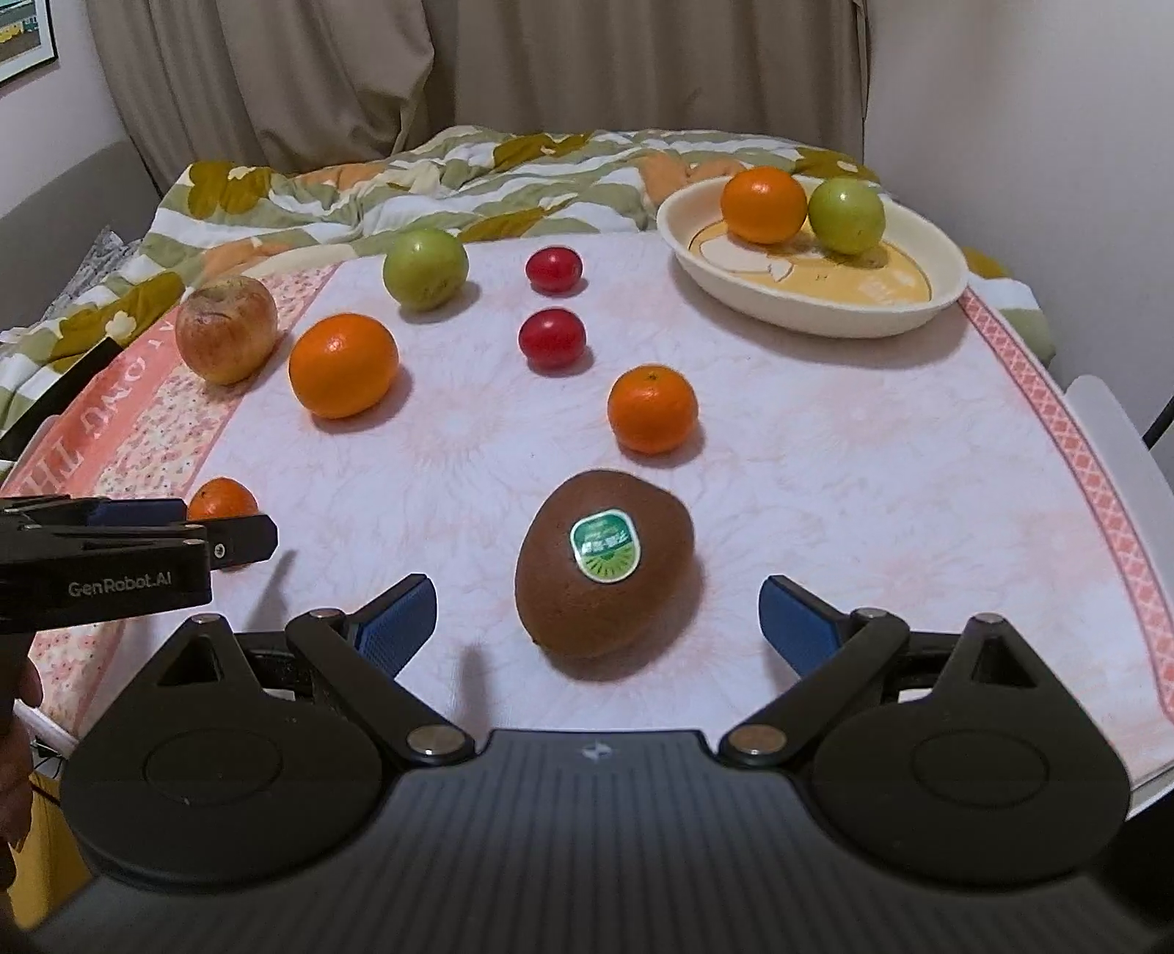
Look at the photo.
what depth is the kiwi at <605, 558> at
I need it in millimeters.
Roughly 141mm
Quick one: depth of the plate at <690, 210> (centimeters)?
Roughly 34.9cm
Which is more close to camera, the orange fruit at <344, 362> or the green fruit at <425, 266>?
The orange fruit
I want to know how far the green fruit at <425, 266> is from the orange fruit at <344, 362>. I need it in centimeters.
Roughly 9.2cm
